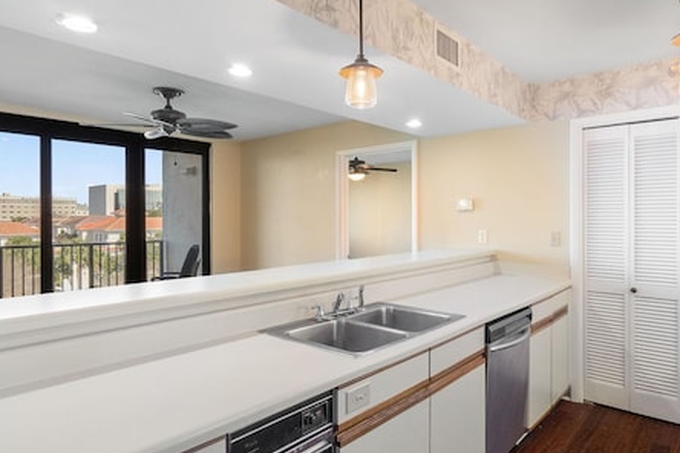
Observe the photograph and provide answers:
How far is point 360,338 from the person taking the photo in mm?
2086

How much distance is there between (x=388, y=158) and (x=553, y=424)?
3631 mm

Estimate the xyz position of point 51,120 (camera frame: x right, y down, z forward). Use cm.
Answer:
(-295, -110, 452)

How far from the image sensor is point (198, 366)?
1.46 m

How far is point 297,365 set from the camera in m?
1.47

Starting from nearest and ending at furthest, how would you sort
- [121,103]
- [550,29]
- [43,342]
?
[43,342]
[550,29]
[121,103]

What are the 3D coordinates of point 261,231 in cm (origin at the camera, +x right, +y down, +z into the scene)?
(-105, 6, 587)

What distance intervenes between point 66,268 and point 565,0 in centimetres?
520

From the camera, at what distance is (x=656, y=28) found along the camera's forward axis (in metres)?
2.31

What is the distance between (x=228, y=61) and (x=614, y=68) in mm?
2615

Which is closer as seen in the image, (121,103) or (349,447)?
(349,447)

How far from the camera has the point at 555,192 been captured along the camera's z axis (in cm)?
324

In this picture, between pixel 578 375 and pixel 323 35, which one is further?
pixel 578 375

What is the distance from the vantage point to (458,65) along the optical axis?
2.45 meters

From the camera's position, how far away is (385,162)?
666 centimetres

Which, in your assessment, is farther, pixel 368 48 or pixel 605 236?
pixel 605 236

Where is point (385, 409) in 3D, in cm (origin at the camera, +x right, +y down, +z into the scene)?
(16, 65, 156)

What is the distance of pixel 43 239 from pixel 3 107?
1.31m

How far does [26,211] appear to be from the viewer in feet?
14.6

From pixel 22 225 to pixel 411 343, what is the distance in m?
4.42

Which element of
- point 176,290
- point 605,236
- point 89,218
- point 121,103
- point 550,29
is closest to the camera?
point 176,290

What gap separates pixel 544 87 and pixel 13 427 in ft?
11.8

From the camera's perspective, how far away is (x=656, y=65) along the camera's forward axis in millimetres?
2802
